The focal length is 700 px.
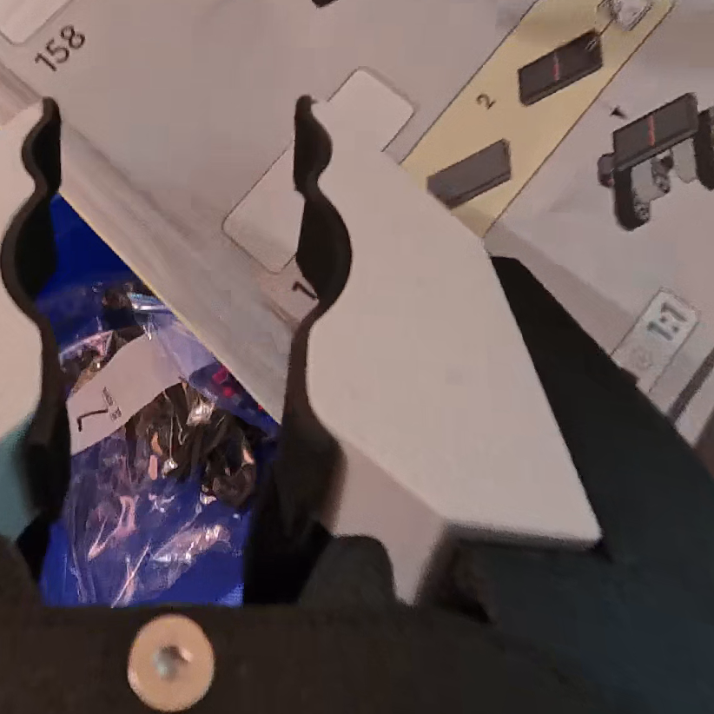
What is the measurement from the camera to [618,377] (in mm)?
88

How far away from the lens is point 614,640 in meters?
0.068

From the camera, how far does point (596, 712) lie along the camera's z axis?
0.060m

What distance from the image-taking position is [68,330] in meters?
0.429

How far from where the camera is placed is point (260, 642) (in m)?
0.057

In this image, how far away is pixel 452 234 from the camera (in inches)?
3.97

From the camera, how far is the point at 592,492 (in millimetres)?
77

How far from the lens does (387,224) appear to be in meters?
0.100
